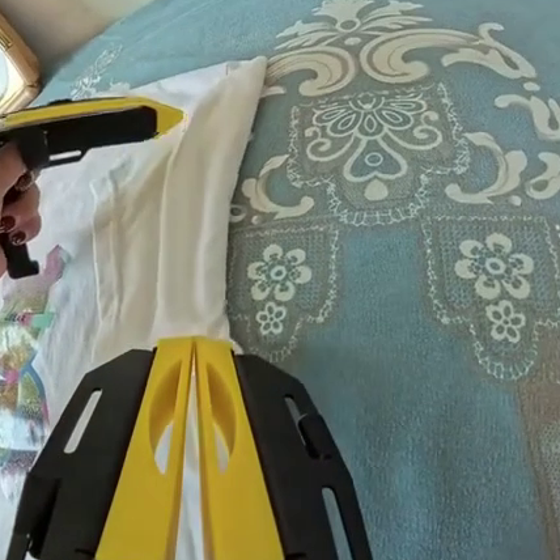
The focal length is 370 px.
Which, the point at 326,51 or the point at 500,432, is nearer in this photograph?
the point at 500,432

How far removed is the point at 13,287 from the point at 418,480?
1.277 feet

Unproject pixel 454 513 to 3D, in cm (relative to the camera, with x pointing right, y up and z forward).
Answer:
(7.4, -8.5, 12.0)

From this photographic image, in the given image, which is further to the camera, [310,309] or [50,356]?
[50,356]

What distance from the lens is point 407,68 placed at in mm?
237

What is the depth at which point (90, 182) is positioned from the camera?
327 millimetres

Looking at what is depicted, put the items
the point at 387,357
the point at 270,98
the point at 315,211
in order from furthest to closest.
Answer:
the point at 270,98 > the point at 315,211 > the point at 387,357

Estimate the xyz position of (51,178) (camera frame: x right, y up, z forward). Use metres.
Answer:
(-0.261, 0.133, 0.377)

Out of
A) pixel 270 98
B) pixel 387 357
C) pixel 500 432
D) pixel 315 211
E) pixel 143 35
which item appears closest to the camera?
pixel 500 432

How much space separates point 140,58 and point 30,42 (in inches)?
15.72

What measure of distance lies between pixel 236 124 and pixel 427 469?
0.250 metres

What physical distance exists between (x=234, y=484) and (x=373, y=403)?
0.099 m

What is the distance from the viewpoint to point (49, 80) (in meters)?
0.597

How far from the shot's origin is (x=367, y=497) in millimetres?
135

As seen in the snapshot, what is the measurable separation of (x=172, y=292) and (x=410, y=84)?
209 mm

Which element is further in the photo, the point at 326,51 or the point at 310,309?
the point at 326,51

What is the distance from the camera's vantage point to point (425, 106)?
0.218 m

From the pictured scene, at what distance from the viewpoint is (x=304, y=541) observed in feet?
0.190

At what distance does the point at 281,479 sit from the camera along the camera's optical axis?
0.228 feet

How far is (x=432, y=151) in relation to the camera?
0.662 ft

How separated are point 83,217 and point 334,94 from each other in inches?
9.28

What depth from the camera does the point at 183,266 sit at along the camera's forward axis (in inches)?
8.85

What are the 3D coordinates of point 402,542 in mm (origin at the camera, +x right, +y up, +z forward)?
(55, -99, 121)
